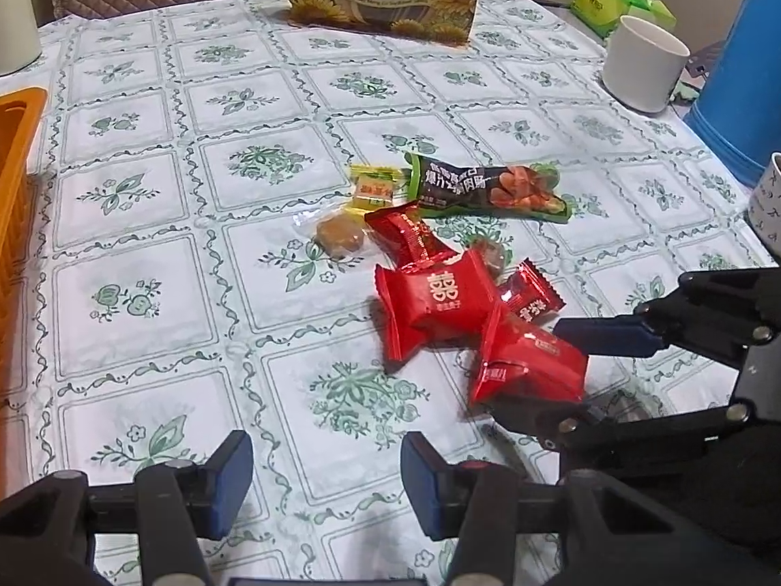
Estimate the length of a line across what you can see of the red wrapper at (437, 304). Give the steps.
Real size: about 3.9 cm
Opposite edges: (429, 259), (444, 339)
Apparent size = sqrt((444 - 429)^2 + (339 - 259)^2) = 81 px
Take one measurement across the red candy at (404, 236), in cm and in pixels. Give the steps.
Real size: about 2.7 cm
Opposite edges: (386, 250), (424, 222)
Apparent size = sqrt((424 - 386)^2 + (250 - 222)^2) = 47 px
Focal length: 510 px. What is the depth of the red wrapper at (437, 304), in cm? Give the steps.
Distance from the camera = focal length * real size / apparent size = 510 * 3.9 / 81 = 24.6 cm
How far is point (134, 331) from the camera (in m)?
0.239
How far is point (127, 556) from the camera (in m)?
0.177
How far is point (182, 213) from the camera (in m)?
0.285
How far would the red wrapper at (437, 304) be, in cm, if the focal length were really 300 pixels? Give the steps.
Distance from the camera = focal length * real size / apparent size = 300 * 3.9 / 81 = 14.4 cm
